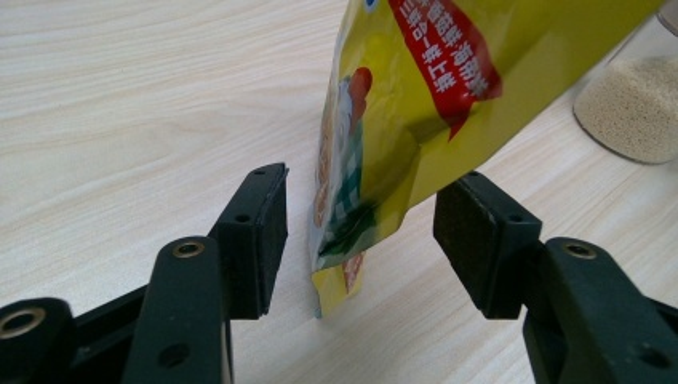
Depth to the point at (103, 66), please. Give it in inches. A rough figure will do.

about 8 inches

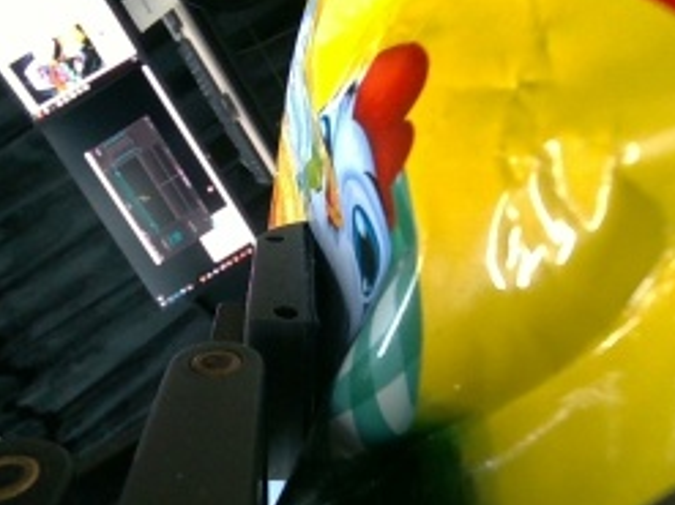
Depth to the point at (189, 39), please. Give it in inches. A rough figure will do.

about 64 inches

